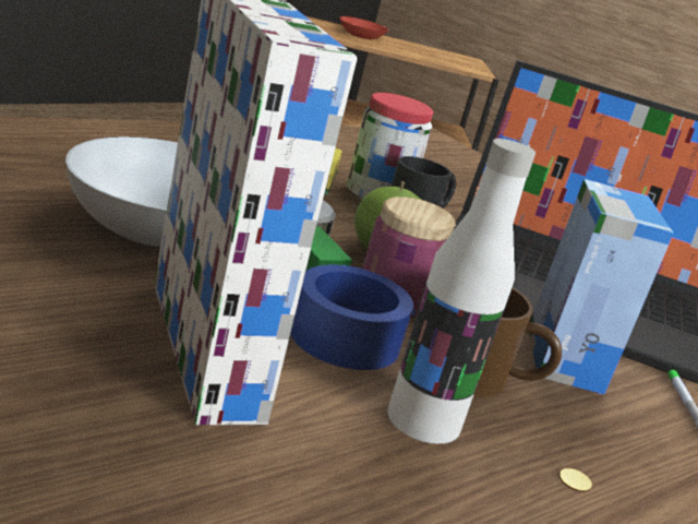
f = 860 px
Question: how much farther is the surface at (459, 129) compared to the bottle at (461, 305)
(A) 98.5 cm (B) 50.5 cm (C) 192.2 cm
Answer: (C)

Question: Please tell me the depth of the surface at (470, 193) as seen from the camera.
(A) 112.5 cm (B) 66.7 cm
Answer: (A)

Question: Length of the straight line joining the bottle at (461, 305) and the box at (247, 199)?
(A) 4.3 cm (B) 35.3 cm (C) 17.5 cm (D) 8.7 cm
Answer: (C)

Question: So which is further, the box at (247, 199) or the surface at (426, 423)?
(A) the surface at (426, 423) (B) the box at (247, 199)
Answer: (A)

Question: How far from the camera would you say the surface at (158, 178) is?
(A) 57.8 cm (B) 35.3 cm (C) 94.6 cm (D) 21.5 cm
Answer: (C)

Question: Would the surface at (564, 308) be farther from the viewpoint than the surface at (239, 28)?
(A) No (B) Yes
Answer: (B)

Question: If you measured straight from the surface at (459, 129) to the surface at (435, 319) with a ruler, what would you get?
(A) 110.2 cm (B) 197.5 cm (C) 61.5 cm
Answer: (B)

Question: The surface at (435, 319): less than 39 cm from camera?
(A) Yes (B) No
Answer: (B)

